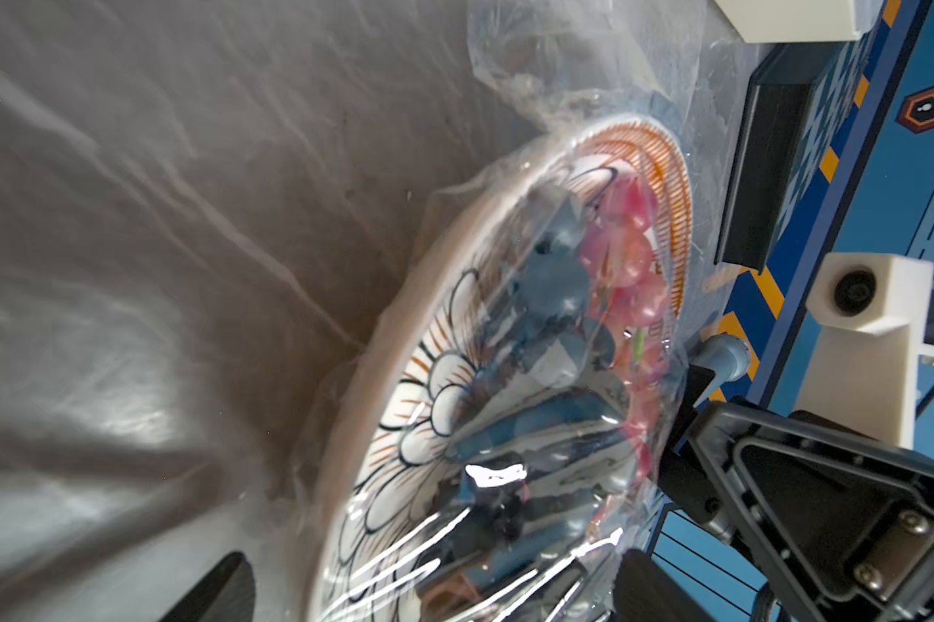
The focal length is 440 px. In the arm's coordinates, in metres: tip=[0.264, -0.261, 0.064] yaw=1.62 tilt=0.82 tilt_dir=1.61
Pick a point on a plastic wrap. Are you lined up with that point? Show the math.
Plastic wrap: at (506, 412)
Where the gripper would land if it went straight down: (408, 546)
Error right in the picture ≈ 0.031 m
Error up in the picture ≈ 0.020 m
Picture right, in the arm's axes = (cos(yaw), sin(yaw)) = (cos(1.62), sin(1.62)) = (-0.049, 0.999)
Picture up, in the arm's axes = (-sin(yaw), cos(yaw)) = (-0.999, -0.049)
Move = error right * picture right + error up * picture up = 0.031 * (-0.049, 0.999) + 0.020 * (-0.999, -0.049) = (-0.021, 0.030) m
New position = tip + move = (0.264, -0.261) + (-0.021, 0.030) = (0.243, -0.231) m
Distance to move = sqrt((-0.021)^2 + 0.030^2) = 0.037 m
Lined up (within 0.02 m)? 0.037 >= 0.02, so no
